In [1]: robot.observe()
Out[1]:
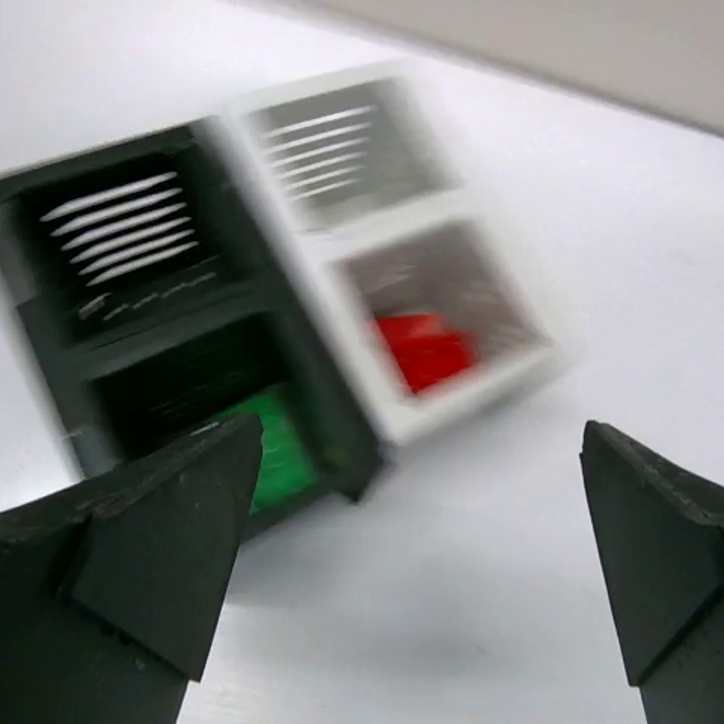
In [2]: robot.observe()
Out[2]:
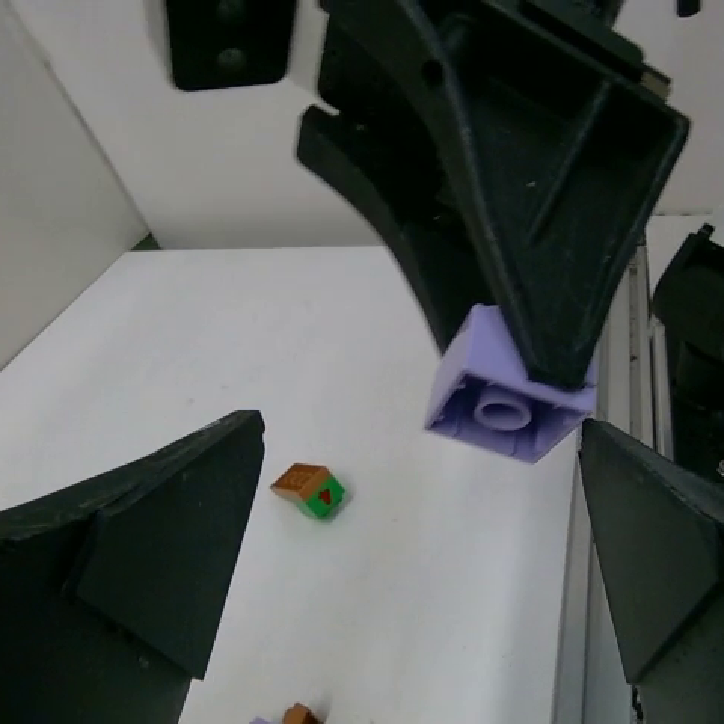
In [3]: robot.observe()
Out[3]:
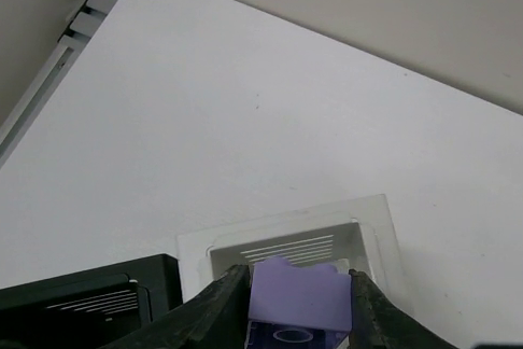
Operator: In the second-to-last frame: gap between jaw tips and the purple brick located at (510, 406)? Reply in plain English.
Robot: 2.5 cm.
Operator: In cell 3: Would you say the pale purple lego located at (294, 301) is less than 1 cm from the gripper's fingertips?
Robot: No
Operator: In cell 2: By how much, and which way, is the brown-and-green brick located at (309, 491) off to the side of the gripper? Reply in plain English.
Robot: Just about 9.9 cm left.
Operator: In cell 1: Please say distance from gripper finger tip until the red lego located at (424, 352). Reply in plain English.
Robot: Close to 18.2 cm.
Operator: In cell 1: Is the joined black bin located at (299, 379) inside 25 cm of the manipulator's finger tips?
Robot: Yes
